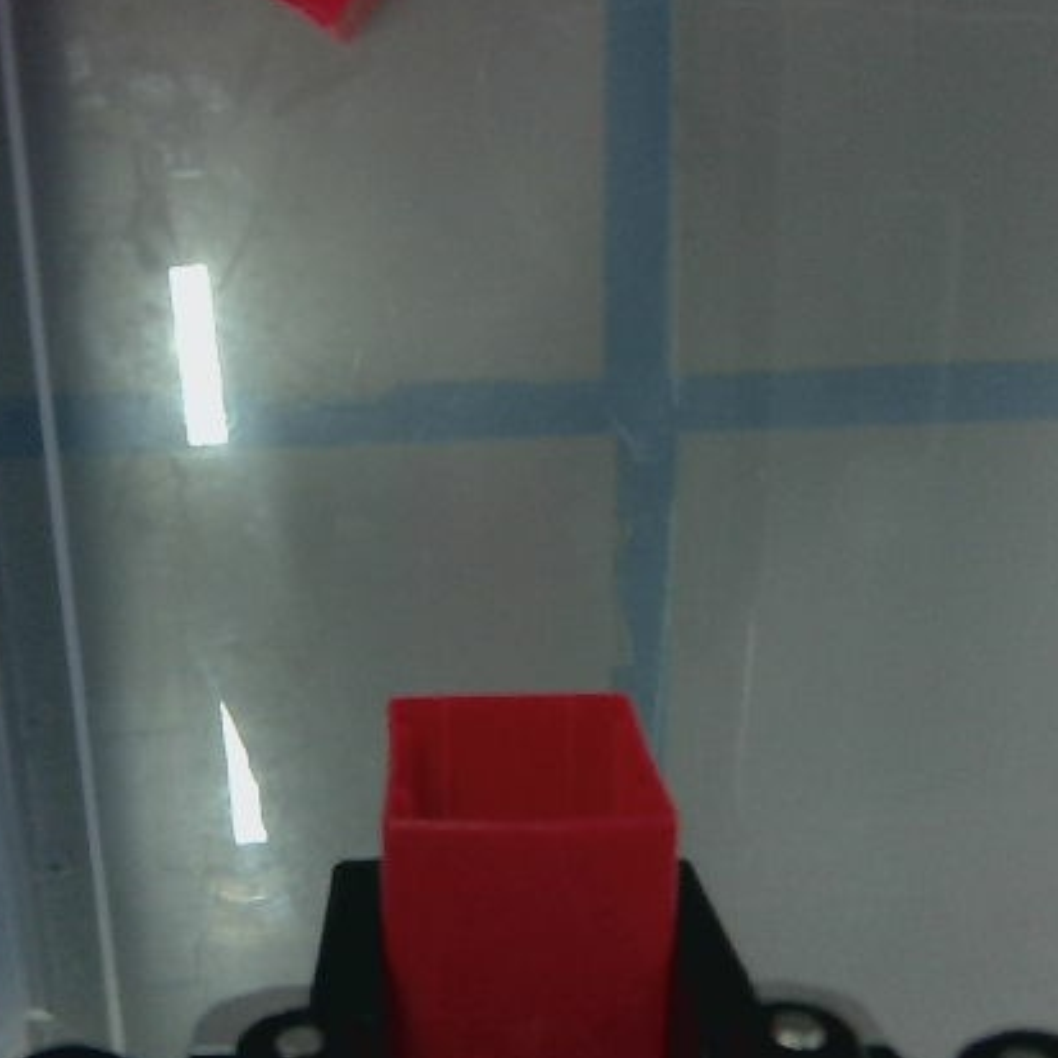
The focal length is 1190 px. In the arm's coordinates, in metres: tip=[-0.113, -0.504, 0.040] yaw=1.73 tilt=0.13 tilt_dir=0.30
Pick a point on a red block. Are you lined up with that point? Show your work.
Red block: at (505, 887)
Spot straight below the gripper: (486, 766)
Offset right in the image ≈ -0.004 m
Offset up in the image ≈ 0.031 m (measured in the arm's xy plane; from this camera angle, the point appears below the landing spot)
Image right, in the arm's axes = (cos(yaw), sin(yaw)) = (cos(1.73), sin(1.73)) = (-0.159, 0.987)
Image up, in the arm's axes = (-sin(yaw), cos(yaw)) = (-0.987, -0.159)
Move = offset right * image right + offset up * image up = -0.004 * (-0.159, 0.987) + 0.031 * (-0.987, -0.159) = (-0.030, -0.009) m
Target = tip + move = (-0.113, -0.504) + (-0.030, -0.009) = (-0.143, -0.513) m
Length of the move = sqrt((-0.030)^2 + (-0.009)^2) = 0.031 m
Lined up (within 0.02 m)? 0.031 >= 0.02, so no
